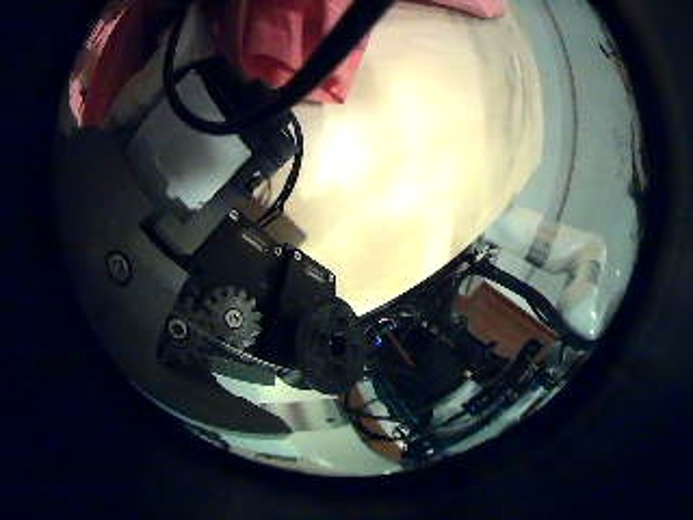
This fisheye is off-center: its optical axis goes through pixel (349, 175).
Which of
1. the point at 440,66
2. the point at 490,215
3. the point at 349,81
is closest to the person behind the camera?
the point at 349,81

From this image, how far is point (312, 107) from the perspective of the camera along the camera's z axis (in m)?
0.082

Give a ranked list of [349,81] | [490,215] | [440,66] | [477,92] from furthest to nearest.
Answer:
[490,215] > [477,92] > [440,66] > [349,81]

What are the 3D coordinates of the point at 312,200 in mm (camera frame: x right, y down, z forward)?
(-21, 15, 95)

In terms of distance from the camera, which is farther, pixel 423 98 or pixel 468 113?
pixel 468 113

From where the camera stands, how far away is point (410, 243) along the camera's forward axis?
138 mm

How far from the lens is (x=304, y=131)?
84 mm

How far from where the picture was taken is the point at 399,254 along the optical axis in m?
0.136

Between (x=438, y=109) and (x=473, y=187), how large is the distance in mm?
105

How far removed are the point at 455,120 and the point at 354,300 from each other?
0.621 feet

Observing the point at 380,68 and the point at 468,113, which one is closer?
the point at 380,68

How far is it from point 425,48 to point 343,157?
0.104 metres

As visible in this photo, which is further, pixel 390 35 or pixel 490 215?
pixel 490 215

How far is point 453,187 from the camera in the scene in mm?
140

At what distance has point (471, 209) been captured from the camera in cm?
16.6

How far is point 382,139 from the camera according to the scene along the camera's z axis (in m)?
0.101

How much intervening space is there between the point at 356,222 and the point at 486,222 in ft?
0.746

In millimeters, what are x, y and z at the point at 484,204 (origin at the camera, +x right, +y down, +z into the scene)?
(182, 40, 179)

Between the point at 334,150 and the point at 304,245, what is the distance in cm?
6.5

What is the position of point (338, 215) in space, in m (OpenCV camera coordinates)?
(-0.006, 0.026, 0.104)

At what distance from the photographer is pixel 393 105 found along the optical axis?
98 millimetres

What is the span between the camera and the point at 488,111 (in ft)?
0.454

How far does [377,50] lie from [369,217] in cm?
11.0
